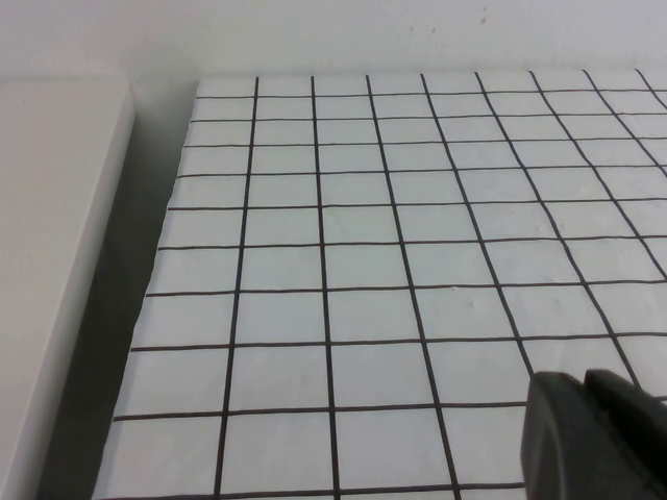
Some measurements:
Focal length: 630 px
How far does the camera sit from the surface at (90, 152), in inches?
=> 18.8 inches
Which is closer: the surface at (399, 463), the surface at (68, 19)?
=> the surface at (399, 463)
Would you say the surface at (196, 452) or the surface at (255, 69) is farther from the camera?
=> the surface at (255, 69)
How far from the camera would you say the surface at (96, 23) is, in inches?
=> 21.0 inches
